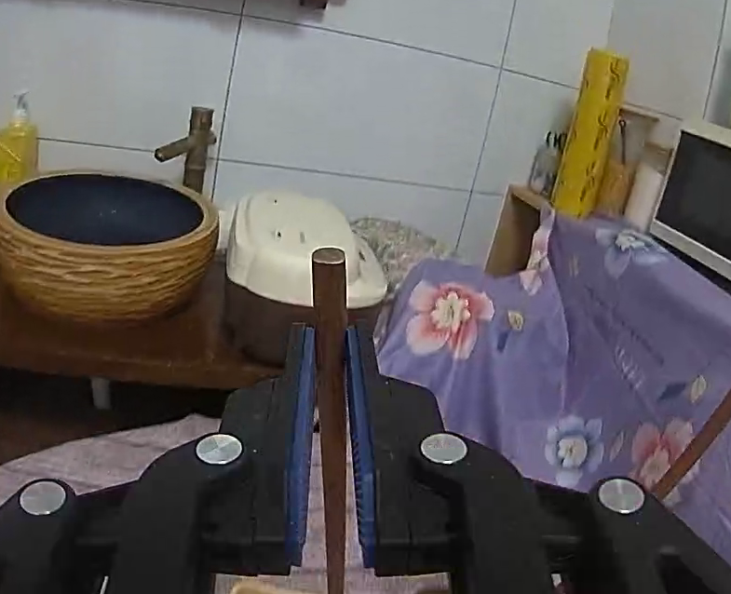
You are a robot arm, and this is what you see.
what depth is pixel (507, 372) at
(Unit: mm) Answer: 909 mm
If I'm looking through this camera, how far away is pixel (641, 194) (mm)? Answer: 1074 mm
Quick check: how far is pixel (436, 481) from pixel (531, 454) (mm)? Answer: 964 mm
